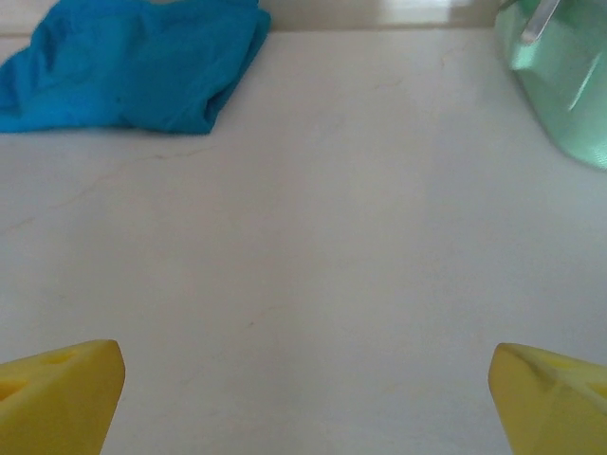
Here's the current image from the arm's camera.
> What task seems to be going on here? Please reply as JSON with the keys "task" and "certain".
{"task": "possibly handling or folding the blue cloth", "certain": false}
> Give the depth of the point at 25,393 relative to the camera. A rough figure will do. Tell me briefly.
7 centimeters or so.
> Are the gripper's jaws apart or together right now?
Open, jaws wide apart
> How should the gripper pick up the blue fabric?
Pinch a raised fold gently
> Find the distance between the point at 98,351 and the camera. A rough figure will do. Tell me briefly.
Depth: 8 centimeters.
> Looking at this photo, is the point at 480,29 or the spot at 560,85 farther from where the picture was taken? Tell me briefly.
Farther: the point at 480,29
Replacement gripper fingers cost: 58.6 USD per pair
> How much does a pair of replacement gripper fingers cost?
A pair of replacement gripper fingers costs 58.6 USD.
